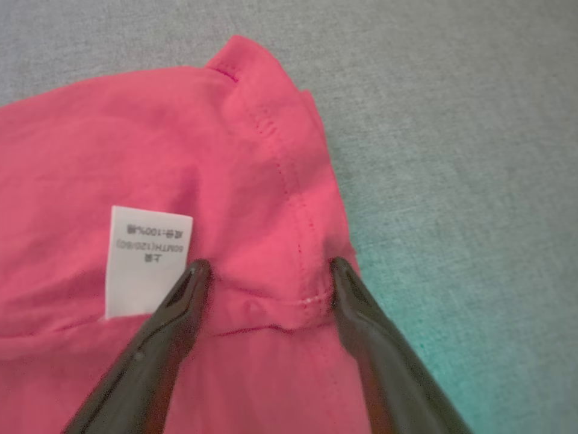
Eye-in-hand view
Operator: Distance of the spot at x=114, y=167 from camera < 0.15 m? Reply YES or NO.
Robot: YES.
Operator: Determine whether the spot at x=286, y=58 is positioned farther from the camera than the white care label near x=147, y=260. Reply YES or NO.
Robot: YES.
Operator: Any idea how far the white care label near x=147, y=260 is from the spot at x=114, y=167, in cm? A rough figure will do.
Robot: 4
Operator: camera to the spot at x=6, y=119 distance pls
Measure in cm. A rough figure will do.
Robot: 10
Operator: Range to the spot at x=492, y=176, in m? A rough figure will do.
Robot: 0.13
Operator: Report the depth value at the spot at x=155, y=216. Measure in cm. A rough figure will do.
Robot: 9
